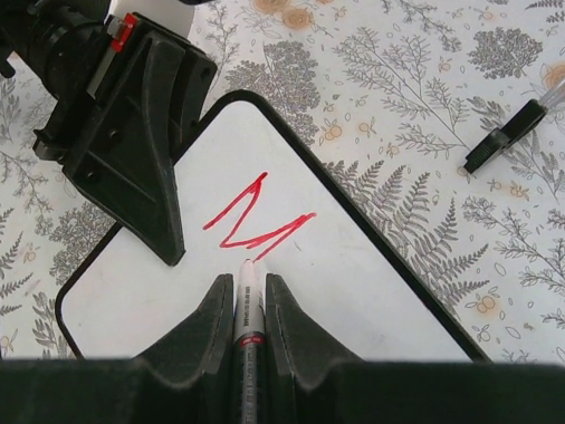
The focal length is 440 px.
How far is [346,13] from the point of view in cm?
44.5

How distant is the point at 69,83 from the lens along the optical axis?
0.23 meters

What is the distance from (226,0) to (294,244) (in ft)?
1.17

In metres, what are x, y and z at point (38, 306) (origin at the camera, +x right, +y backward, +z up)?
(-0.201, -0.345, -0.078)

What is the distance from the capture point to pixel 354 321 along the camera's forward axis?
200 mm

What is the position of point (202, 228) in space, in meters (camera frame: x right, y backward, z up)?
(-0.044, -0.240, -0.009)

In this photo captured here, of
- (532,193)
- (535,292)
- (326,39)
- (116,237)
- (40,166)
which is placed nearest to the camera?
(116,237)

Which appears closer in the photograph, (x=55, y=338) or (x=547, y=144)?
(x=55, y=338)

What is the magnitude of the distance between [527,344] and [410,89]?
0.744 feet

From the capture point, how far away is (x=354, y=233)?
204mm

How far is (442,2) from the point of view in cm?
43.8

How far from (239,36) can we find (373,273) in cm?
33.3

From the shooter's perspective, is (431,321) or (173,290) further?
(173,290)

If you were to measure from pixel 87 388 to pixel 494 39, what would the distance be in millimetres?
464

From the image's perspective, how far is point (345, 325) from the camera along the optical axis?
201mm

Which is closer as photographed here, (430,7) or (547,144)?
(547,144)

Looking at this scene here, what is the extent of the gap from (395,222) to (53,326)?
0.28 meters

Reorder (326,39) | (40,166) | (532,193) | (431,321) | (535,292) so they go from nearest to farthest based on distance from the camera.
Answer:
(431,321)
(535,292)
(532,193)
(40,166)
(326,39)

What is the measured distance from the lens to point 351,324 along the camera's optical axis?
20.0cm

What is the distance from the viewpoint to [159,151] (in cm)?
23.7

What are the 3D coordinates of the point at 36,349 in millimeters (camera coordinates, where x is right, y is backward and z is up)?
(-195, -330, -109)

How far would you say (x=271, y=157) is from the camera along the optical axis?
0.22m

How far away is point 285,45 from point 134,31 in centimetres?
24.1
